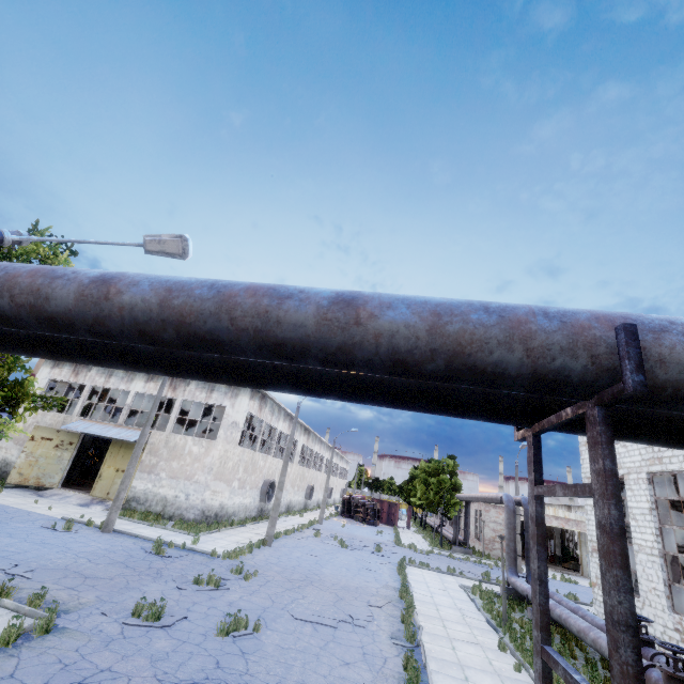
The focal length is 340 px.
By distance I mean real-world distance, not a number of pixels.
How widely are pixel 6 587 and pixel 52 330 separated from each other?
34.8 ft

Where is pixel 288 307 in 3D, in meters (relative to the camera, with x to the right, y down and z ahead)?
(-0.36, -0.23, 2.27)

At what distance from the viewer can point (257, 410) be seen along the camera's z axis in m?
27.7

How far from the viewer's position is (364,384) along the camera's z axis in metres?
3.04

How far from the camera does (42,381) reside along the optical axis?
28.2 m

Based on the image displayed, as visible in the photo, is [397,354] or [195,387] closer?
[397,354]

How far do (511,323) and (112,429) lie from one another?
97.3 feet

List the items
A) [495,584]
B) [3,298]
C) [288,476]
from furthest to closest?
[288,476]
[495,584]
[3,298]

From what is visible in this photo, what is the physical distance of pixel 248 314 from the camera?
90.7 inches

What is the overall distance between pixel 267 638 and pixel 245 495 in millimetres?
19354

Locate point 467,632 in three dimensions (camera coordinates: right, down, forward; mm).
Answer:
(4590, 10605, 12500)

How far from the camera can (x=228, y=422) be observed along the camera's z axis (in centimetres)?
2477

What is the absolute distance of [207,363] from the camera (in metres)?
3.33

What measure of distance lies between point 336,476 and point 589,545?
5786 cm

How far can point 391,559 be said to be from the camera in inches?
937

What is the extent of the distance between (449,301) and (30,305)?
313 centimetres

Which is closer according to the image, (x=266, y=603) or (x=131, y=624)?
(x=131, y=624)

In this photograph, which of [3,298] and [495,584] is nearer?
[3,298]

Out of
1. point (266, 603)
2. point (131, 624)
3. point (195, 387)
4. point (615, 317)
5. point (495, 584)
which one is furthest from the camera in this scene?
point (195, 387)

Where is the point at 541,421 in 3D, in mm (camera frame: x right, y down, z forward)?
(1603, 640, 2750)

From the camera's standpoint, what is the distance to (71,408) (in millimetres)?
36906

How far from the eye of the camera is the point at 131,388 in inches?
1059

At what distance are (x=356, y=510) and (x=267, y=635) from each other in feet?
135
